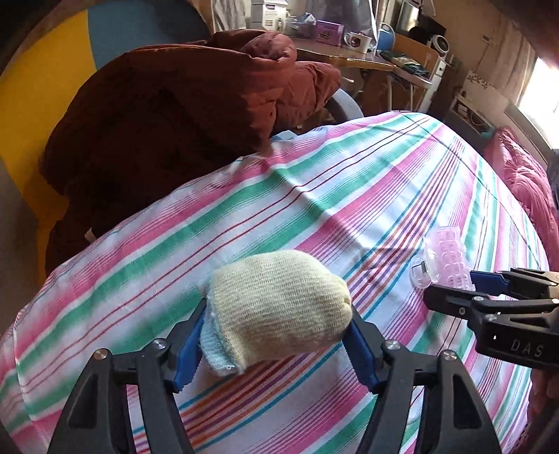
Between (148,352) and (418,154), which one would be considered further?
(418,154)

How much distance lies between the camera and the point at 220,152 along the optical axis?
10.15 inches

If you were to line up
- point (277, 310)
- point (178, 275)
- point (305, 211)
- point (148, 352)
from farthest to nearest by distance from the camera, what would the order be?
point (305, 211) > point (178, 275) > point (277, 310) > point (148, 352)

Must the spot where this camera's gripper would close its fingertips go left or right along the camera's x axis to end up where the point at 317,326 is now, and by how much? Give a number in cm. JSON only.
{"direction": "right", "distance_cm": 1.9}

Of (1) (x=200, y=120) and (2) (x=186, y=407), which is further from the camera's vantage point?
(1) (x=200, y=120)

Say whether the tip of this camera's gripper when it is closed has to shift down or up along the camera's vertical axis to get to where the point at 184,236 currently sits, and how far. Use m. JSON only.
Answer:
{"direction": "up", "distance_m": 0.040}

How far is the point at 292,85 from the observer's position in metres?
0.252

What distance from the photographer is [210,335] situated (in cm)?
8.9

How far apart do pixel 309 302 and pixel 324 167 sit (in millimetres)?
142

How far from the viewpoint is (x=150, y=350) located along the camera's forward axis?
66 mm

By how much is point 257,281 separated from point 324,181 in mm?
122

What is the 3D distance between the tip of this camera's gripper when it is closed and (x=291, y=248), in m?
0.038

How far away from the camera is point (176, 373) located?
2.43 inches

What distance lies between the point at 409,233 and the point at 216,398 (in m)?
0.196

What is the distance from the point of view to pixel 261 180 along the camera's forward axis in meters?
0.176

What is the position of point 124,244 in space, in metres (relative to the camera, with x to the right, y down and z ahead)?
(-0.119, 0.001, 0.140)

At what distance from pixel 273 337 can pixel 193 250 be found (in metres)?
0.086

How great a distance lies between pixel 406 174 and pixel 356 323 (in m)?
0.200

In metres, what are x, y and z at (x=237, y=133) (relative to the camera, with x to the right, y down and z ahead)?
(-0.045, -0.132, 0.232)

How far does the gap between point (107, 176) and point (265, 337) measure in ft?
1.144

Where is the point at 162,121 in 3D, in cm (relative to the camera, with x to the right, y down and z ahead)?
(-15.7, -17.0, 23.4)

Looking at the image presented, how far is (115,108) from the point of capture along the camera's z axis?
0.211m

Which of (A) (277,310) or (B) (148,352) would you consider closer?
(B) (148,352)

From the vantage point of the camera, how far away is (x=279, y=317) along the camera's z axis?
0.292ft

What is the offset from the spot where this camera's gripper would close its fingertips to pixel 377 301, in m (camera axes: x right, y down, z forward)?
(0.072, 0.006, 0.004)

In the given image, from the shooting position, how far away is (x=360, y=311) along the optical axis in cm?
13.1

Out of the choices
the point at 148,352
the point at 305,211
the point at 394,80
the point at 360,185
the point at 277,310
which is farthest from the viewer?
the point at 394,80
